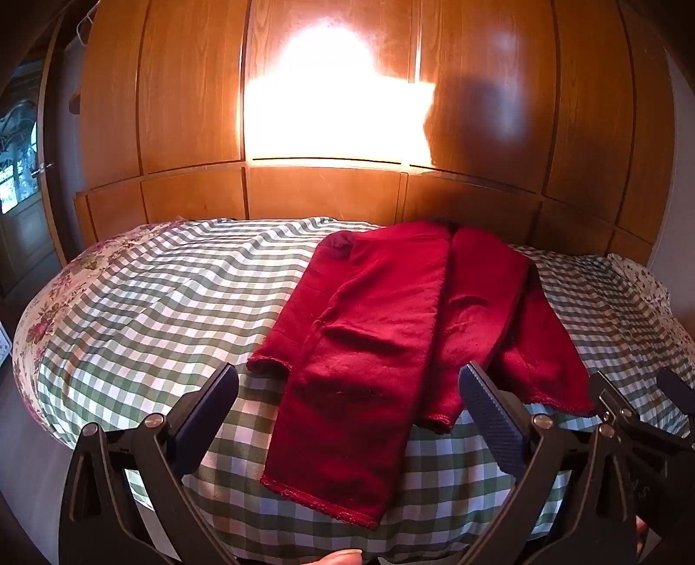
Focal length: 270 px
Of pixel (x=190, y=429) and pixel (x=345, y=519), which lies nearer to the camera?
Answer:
Pixel (x=190, y=429)
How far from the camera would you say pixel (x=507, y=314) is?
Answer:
Approx. 305 mm
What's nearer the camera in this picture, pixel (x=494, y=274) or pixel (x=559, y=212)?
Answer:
Pixel (x=494, y=274)
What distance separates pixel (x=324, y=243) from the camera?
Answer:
Approx. 454 mm
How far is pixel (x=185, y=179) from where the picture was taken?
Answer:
Approx. 615 mm
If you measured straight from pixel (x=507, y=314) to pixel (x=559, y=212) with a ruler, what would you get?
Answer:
Approx. 546 mm
